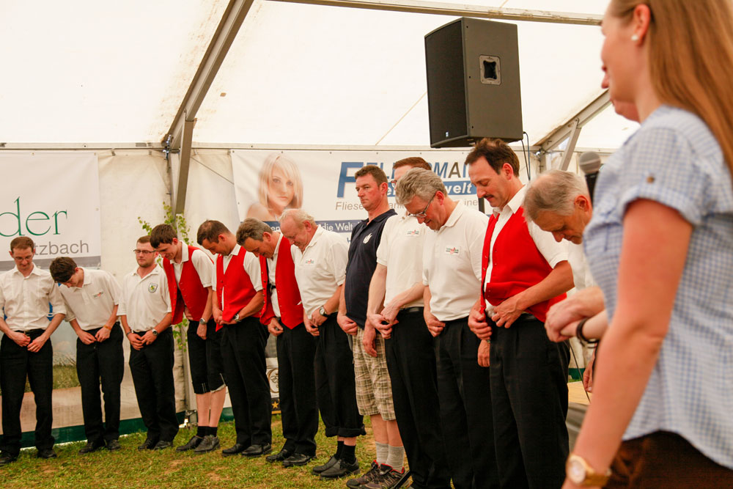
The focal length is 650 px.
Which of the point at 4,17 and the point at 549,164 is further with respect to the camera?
the point at 549,164

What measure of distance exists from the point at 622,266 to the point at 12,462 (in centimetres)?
602

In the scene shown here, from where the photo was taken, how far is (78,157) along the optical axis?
19.8 ft

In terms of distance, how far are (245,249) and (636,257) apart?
4.47 metres

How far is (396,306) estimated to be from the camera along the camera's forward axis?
3514 mm

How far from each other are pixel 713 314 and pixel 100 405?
19.5 feet

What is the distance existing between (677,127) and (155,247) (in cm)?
524

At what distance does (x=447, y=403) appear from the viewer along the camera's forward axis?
10.5 feet

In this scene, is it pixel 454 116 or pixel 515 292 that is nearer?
pixel 515 292

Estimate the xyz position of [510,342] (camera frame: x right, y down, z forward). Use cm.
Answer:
(58, 40, 260)

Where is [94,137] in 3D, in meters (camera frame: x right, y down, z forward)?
(-2.57, -1.01, 6.11)

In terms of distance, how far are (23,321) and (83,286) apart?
571 mm

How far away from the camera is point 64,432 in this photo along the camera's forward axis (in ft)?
19.9

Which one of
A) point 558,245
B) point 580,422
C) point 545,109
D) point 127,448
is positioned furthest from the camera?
point 545,109

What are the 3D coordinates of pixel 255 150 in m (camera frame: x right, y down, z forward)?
(-1.12, -0.94, 6.50)

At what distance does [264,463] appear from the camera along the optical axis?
4.84 metres

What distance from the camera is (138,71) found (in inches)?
209

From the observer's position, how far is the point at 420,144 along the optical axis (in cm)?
720

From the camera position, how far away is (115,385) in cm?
587

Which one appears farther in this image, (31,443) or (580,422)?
(31,443)

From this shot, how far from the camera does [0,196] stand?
19.1ft

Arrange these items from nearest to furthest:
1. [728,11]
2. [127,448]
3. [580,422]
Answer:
[728,11], [580,422], [127,448]

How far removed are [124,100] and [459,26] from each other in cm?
329
